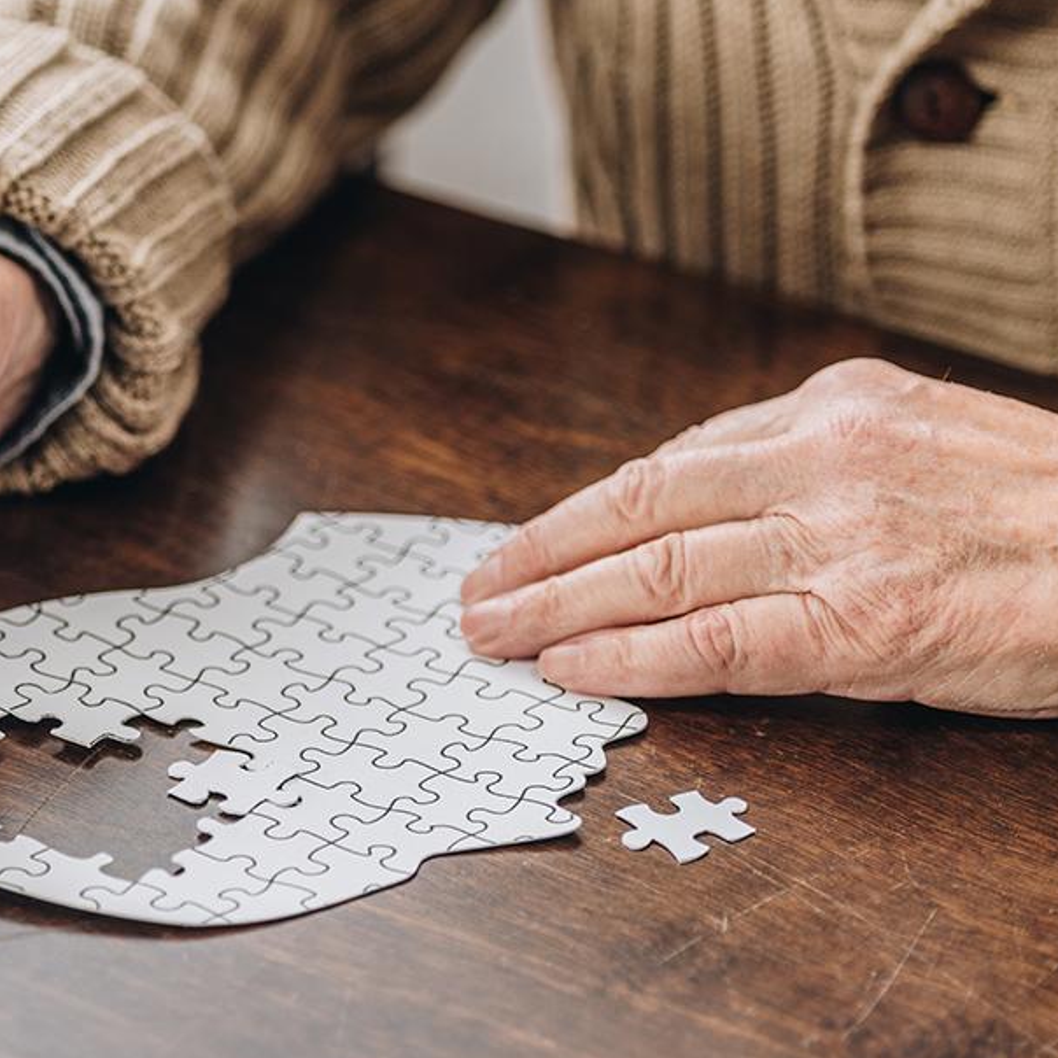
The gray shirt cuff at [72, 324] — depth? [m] 0.831 m
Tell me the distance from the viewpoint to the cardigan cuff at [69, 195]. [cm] 82.4 cm
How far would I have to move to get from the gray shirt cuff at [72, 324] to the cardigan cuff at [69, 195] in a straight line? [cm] 3.3 cm
